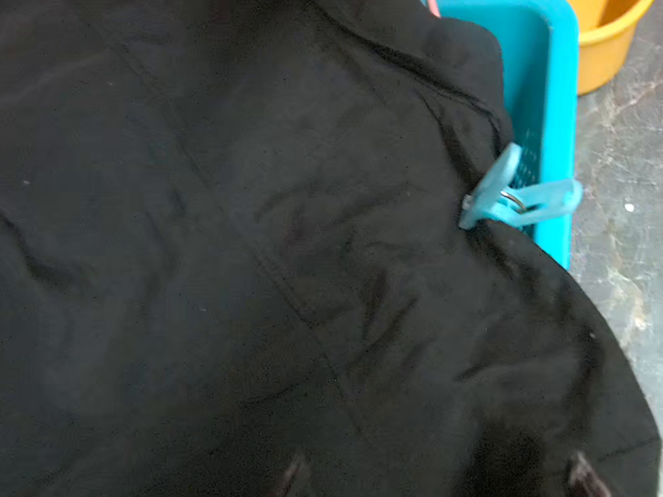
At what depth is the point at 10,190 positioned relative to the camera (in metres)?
0.198

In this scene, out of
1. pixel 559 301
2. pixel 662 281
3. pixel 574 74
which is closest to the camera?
pixel 559 301

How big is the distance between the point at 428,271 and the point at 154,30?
16.5cm

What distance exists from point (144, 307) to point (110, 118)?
77 mm

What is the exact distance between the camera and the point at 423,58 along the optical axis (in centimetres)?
19.4

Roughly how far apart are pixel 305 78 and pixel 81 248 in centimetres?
11.0

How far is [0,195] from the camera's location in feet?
0.646

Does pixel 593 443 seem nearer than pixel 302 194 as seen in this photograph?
Yes

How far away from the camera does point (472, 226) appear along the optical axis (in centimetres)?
16.8

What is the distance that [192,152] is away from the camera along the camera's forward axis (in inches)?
8.26

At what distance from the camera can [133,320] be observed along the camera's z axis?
191 millimetres

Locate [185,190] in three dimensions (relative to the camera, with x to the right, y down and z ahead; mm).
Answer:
(-57, -23, 205)

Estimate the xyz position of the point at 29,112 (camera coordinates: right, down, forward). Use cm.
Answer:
(-11.5, -5.1, 20.9)

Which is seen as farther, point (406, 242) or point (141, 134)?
point (141, 134)

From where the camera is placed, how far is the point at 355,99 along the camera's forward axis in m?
0.207

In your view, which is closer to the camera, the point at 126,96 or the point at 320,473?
the point at 320,473

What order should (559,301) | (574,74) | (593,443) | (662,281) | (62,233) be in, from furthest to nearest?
(662,281) > (62,233) > (574,74) > (559,301) > (593,443)

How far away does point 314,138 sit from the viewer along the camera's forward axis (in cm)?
20.5

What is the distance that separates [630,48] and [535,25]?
0.138 meters

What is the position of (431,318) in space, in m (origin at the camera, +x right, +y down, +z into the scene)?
(0.037, 0.024, 0.159)

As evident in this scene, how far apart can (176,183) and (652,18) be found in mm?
329

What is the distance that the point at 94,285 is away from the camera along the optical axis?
193 mm
